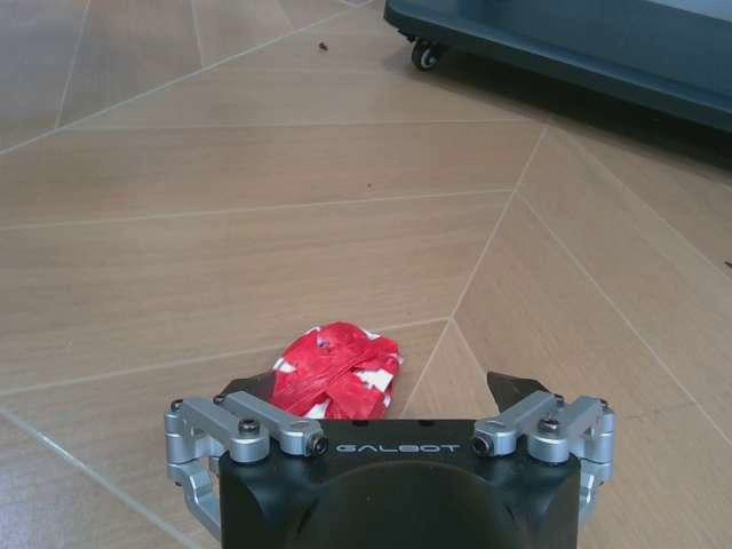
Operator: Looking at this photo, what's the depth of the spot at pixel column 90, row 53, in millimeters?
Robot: roughly 534 mm
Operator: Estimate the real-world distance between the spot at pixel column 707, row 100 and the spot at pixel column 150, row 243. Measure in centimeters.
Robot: roughly 59 cm
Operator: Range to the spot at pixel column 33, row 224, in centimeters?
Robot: roughly 33 cm
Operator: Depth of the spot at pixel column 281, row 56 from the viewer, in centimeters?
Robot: roughly 60 cm
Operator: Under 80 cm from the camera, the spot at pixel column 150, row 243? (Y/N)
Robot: Y
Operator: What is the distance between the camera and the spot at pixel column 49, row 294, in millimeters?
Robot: roughly 292 mm
